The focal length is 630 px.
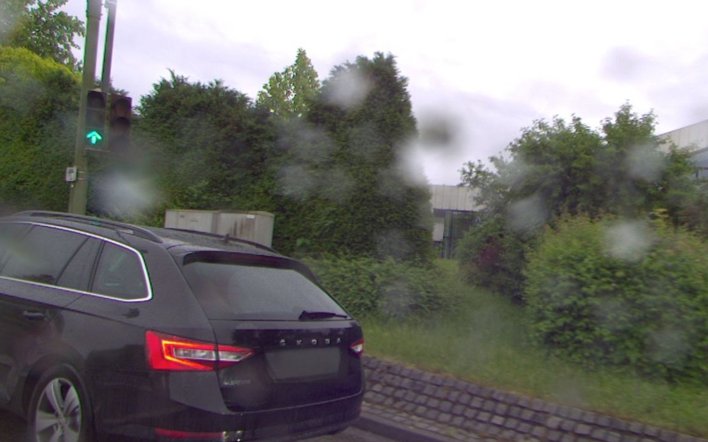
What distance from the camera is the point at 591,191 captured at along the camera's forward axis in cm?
1070

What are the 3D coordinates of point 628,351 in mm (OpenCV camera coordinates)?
(2994, 1366, 6480)

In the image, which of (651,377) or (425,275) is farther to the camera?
(425,275)

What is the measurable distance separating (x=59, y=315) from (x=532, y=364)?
14.6ft

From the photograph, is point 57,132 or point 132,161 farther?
point 57,132

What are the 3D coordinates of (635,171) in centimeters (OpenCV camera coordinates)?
(529, -92, 1131)

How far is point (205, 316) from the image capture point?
140 inches

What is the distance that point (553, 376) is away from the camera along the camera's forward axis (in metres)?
5.79

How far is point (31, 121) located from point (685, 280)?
13.2 m

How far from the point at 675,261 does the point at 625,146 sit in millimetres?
4323

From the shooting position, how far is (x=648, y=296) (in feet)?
21.4

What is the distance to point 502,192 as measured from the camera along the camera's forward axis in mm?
15053

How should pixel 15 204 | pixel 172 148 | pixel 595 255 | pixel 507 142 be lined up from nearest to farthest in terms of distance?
pixel 595 255 < pixel 172 148 < pixel 15 204 < pixel 507 142

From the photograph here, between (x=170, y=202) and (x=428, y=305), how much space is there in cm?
518

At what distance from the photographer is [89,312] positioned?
3.82 m

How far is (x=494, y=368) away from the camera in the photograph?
617 cm

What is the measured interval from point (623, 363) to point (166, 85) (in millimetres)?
10018

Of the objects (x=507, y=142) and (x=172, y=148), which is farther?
(x=507, y=142)

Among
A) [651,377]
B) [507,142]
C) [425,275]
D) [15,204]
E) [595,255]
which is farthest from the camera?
[507,142]

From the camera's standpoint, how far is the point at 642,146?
10.8 metres

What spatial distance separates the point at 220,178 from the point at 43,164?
168 inches

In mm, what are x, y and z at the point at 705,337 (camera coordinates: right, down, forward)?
(3706, 1183, 6154)

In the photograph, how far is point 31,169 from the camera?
13755 millimetres
